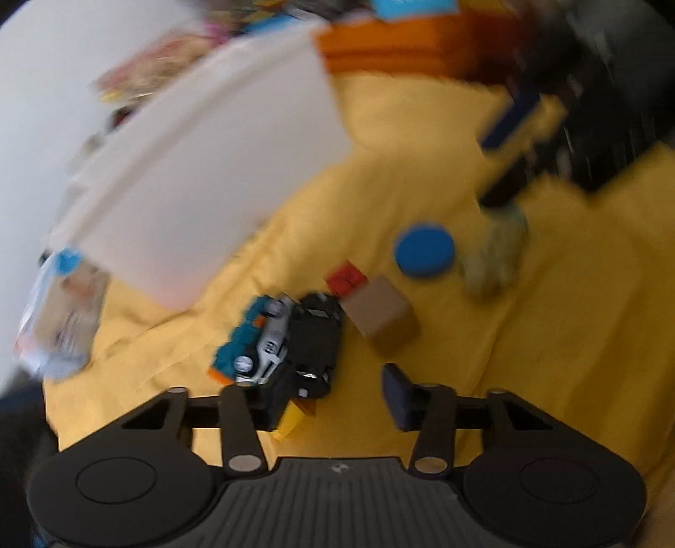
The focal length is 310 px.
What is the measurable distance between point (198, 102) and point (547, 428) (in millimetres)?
251

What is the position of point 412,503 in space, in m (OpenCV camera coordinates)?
(0.014, 0.038, 0.047)

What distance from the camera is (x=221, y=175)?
0.211 m

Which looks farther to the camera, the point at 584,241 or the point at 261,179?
the point at 261,179

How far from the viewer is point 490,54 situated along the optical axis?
31.4 centimetres

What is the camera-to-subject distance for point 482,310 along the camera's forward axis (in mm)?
156

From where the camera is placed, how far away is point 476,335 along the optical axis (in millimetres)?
151

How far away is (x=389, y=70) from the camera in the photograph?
0.338 metres

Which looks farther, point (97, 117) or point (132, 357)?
point (97, 117)

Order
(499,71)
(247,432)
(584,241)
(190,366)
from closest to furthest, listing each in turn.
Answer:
1. (247,432)
2. (584,241)
3. (190,366)
4. (499,71)

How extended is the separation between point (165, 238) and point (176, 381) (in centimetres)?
10.3

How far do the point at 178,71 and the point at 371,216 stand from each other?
51.6 centimetres

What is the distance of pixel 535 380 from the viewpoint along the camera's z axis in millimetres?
129

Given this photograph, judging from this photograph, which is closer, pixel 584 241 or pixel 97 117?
pixel 584 241

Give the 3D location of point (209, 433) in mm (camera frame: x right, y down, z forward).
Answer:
(-80, 88, 171)

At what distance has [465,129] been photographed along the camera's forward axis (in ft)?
0.751

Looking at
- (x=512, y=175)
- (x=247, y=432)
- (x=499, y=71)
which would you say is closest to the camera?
(x=247, y=432)

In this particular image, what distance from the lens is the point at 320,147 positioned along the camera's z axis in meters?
0.251

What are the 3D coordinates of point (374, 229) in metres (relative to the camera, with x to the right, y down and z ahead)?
(0.024, -0.043, 0.210)

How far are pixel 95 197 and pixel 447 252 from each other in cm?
21.8

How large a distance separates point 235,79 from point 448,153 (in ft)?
0.565

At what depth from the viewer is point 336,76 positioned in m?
0.375

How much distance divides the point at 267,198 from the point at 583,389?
255 mm
